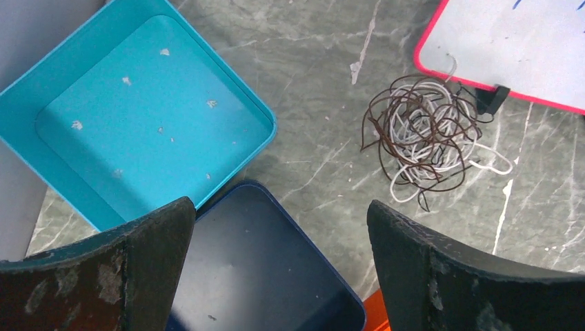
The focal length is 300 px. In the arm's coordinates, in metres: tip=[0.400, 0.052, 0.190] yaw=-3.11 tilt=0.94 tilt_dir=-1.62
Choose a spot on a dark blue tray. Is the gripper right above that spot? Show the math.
Dark blue tray: pixel (261, 283)
Spot straight below the gripper: (267, 191)
Gap right in the image ~ -0.005 m
Gap up in the image ~ -0.100 m
Image right, in the arm's axes = (cos(yaw), sin(yaw)) = (cos(-3.11), sin(-3.11)) = (-1.000, -0.032)
Image up, in the arm's axes = (-sin(yaw), cos(yaw)) = (0.032, -1.000)
Move = gap right * image right + gap up * image up = -0.005 * (-1.000, -0.032) + (-0.100) * (0.032, -1.000) = (0.002, 0.100) m
Target = tip + move = (0.400, 0.052) + (0.002, 0.100) = (0.402, 0.152) m
Distance to move = sqrt(0.002**2 + 0.100**2) = 0.100 m
Lined up (within 0.02 m)? 0.100 >= 0.02, so no
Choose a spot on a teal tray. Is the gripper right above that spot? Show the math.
Teal tray: pixel (136, 123)
Spot straight below the gripper: (267, 191)
Gap right in the image ~ -0.138 m
Gap up in the image ~ 0.068 m
Image right, in the arm's axes = (cos(yaw), sin(yaw)) = (cos(-3.11), sin(-3.11)) = (-1.000, -0.032)
Image up, in the arm's axes = (-sin(yaw), cos(yaw)) = (0.032, -1.000)
Move = gap right * image right + gap up * image up = -0.138 * (-1.000, -0.032) + 0.068 * (0.032, -1.000) = (0.140, -0.064) m
Target = tip + move = (0.400, 0.052) + (0.140, -0.064) = (0.540, -0.012) m
Distance to move = sqrt(0.140**2 + (-0.064)**2) = 0.154 m
Lined up (within 0.02 m)? 0.154 >= 0.02, so no
